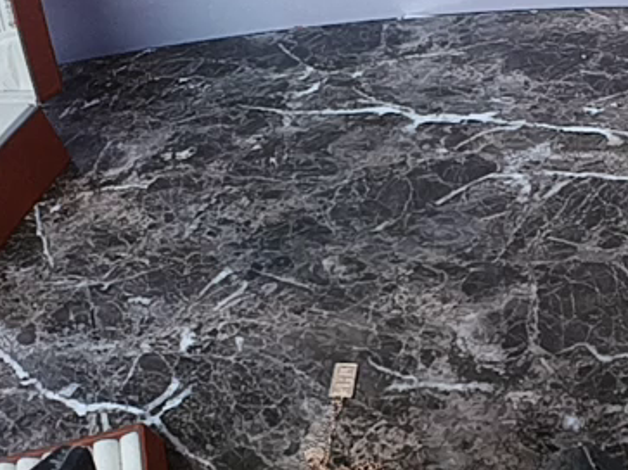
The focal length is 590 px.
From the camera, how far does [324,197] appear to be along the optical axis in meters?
0.361

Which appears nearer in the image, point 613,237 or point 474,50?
point 613,237

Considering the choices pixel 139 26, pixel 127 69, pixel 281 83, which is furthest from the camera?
pixel 139 26

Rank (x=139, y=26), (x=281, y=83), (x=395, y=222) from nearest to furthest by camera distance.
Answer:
1. (x=395, y=222)
2. (x=281, y=83)
3. (x=139, y=26)

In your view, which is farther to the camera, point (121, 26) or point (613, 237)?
point (121, 26)

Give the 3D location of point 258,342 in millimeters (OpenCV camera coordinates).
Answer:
(-28, 56, 301)

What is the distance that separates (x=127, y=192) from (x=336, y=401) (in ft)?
0.754

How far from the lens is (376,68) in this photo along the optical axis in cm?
44.3

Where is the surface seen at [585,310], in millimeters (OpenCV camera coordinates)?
(131, 38, 266)

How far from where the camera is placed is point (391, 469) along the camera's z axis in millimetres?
241

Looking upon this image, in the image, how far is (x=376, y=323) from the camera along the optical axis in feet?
0.960

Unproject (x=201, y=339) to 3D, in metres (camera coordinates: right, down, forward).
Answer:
(-0.060, 0.056, 0.311)

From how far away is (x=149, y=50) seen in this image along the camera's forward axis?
1.848 feet

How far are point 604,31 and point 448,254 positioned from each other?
254 mm

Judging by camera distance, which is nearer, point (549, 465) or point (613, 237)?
point (549, 465)

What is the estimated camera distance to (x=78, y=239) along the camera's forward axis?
0.391 meters

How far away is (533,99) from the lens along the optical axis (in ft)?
1.236

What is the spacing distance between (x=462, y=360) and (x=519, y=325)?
0.107 feet

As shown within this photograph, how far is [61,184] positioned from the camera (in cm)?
44.2

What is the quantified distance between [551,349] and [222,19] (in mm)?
452

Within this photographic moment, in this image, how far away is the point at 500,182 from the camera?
33.6cm

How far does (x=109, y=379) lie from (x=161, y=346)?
3.5cm

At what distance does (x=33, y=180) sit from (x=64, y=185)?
0.085 feet
